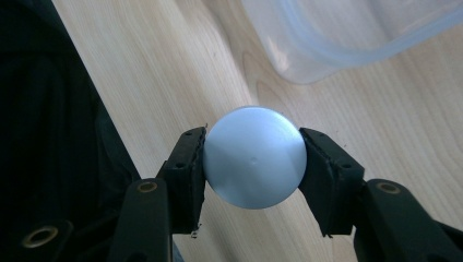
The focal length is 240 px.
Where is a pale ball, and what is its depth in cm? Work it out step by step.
Pixel: (254, 157)
Edges: (254, 107), (254, 209)
Apparent size = 209 - 107 = 102 px
Actual size ~ 3.8 cm
Depth = focal length * actual size / apparent size = 240 * 3.8 / 102 = 8.9 cm
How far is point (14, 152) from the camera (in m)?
0.255
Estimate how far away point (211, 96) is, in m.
0.208
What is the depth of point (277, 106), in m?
0.205
